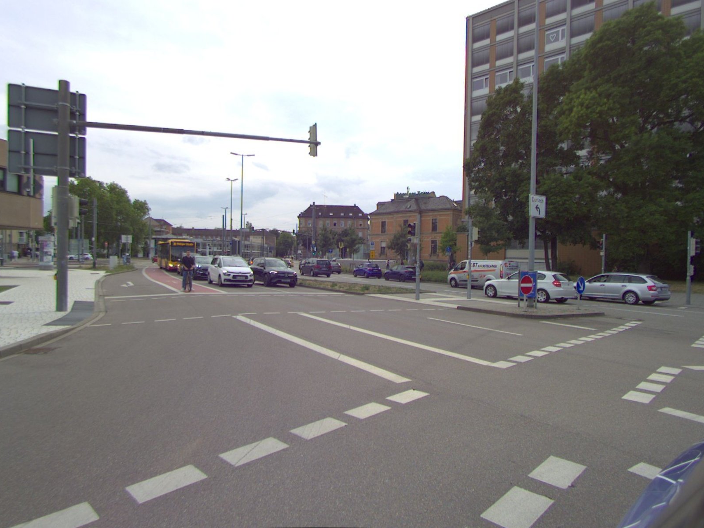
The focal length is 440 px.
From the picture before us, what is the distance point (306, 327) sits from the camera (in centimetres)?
930

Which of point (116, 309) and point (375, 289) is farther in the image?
point (375, 289)

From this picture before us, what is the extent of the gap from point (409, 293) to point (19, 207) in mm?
22746

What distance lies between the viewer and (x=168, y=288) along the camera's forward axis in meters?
19.6

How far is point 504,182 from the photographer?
35.1 metres

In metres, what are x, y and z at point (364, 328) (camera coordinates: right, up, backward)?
(0.25, -1.35, -9.59)

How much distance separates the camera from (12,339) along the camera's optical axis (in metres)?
7.04

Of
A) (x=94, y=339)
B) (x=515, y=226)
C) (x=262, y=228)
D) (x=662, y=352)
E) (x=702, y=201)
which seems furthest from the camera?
(x=262, y=228)

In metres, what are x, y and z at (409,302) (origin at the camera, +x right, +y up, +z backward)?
(2.19, -1.41, -17.10)

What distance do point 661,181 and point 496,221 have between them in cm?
1099

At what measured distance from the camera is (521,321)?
39.5ft

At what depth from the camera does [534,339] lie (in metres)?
9.10

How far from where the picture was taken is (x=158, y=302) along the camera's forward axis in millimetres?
14084

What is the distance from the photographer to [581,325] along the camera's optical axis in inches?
465

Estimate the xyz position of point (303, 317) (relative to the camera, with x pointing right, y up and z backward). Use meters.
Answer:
(-1.25, -1.29, -10.99)

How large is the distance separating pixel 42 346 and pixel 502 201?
36432 mm

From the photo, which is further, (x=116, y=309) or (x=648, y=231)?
(x=648, y=231)

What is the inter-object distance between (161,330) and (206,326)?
0.93 metres

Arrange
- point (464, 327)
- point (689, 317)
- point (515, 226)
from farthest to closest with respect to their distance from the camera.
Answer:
point (515, 226) → point (689, 317) → point (464, 327)

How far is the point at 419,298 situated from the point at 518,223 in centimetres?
2160

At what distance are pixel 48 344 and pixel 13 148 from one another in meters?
7.21

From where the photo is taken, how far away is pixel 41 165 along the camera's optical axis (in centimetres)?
1156
